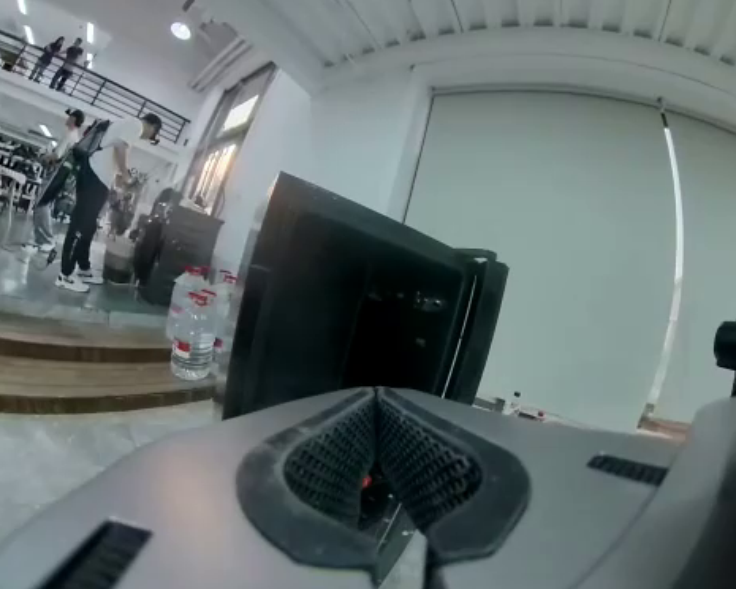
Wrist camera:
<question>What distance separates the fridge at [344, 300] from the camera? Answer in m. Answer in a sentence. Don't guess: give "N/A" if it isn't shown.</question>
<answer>Seen from the camera, the fridge at [344, 300] lies at a depth of 0.65 m.</answer>
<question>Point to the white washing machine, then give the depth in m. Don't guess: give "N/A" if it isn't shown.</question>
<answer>N/A</answer>
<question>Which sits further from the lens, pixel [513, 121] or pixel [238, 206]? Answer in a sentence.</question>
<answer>Between pixel [513, 121] and pixel [238, 206], the one that lies farther from the camera is pixel [238, 206].</answer>
